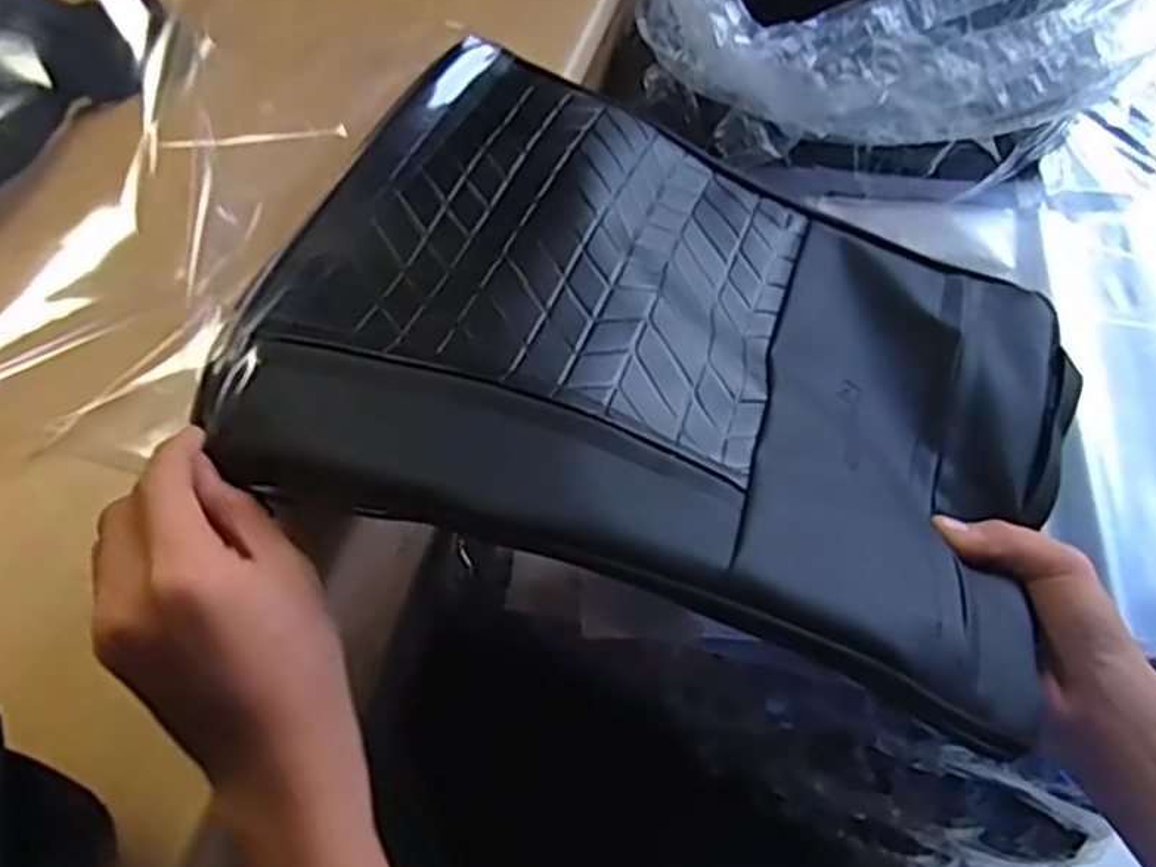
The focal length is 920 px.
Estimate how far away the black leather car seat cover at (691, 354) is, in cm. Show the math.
Opposite edges: (193, 402), (1044, 700)
Physical span ≈ 40.7 cm
Span in the image = √((1044 - 193)² + (700 - 402)²) = 902 px
Depth = focal length · physical span / span in the image = 920 · 40.7 / 902 = 41.5 cm
